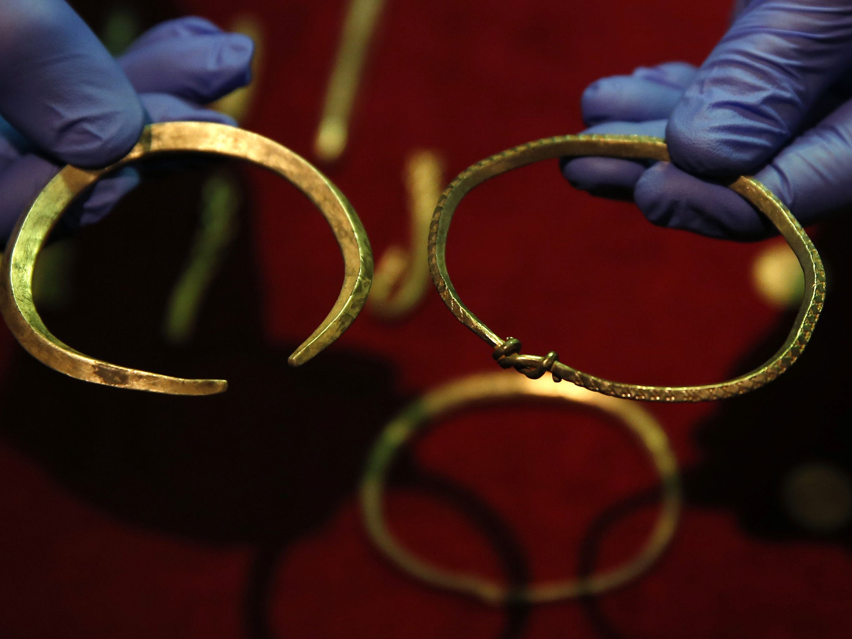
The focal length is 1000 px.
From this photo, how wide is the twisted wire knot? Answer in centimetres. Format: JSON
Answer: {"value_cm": 0.6}
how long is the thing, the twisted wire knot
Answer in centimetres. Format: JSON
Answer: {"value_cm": 1.3}
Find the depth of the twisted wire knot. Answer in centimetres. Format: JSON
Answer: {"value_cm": 17.7}
